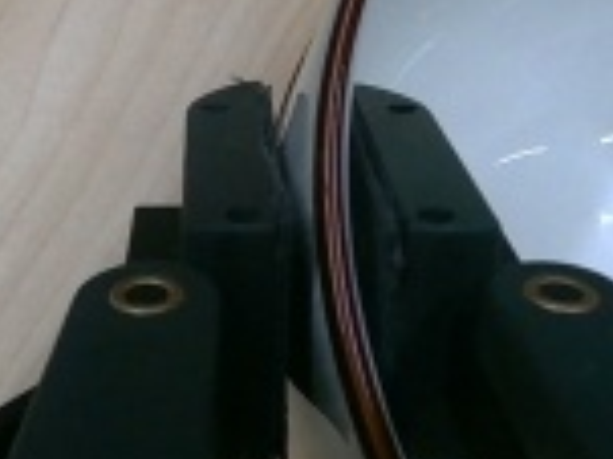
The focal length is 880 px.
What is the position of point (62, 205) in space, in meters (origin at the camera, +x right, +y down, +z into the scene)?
(-0.060, -0.006, 0.214)

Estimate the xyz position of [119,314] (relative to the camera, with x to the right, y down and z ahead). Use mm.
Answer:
(-16, 7, 75)

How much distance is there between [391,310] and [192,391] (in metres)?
0.027

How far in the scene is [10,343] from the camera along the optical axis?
0.663 feet

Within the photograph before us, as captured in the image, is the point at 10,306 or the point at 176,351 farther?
the point at 10,306

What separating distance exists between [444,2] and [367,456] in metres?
0.094

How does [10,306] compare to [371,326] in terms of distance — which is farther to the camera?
[10,306]

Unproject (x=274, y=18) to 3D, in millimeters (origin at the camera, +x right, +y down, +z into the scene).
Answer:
(-9, -57, 235)

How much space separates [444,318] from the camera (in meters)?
0.087

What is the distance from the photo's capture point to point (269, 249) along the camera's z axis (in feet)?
0.281

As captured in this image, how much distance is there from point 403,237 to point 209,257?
0.062 ft

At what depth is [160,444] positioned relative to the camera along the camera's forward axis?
62 millimetres

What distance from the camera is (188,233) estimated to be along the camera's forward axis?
0.280 feet

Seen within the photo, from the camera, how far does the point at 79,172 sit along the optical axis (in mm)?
217

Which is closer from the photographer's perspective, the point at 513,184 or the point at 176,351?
the point at 176,351

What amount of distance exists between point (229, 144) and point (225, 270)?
0.021 meters

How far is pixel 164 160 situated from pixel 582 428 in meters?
0.168

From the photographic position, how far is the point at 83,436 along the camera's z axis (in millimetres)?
62

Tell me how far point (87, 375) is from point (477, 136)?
0.119m

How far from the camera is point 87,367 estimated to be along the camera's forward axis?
0.226 feet

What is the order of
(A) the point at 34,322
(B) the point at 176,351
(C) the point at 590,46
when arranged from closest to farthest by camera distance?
(B) the point at 176,351
(C) the point at 590,46
(A) the point at 34,322

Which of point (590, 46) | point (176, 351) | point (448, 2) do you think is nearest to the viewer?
point (176, 351)

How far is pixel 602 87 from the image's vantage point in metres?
0.179
